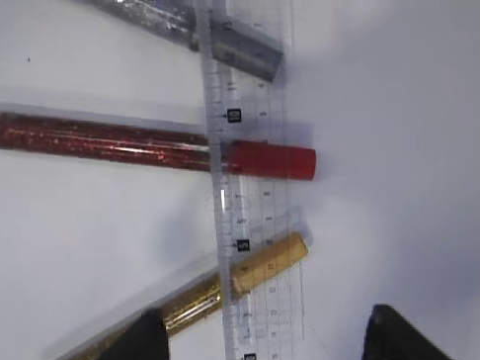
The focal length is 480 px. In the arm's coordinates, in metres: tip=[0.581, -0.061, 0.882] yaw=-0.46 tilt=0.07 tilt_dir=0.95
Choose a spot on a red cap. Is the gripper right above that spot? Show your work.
Red cap: at (253, 158)
Spot straight below the gripper: (259, 207)
Gap right in the picture: about -0.002 m
Gap up in the picture: about 0.022 m
Picture right, in the arm's axes = (cos(yaw), sin(yaw)) = (cos(-0.46), sin(-0.46)) = (0.896, -0.444)
Picture up, in the arm's axes = (-sin(yaw), cos(yaw)) = (0.444, 0.896)
Move = gap right * picture right + gap up * picture up = -0.002 * (0.896, -0.444) + 0.022 * (0.444, 0.896) = (0.008, 0.021) m
New position = tip + move = (0.581, -0.061) + (0.008, 0.021) = (0.589, -0.040) m
Length of the move = sqrt(0.008^2 + 0.021^2) = 0.022 m
Lined up (within 0.02 m)? 0.022 >= 0.02, so no
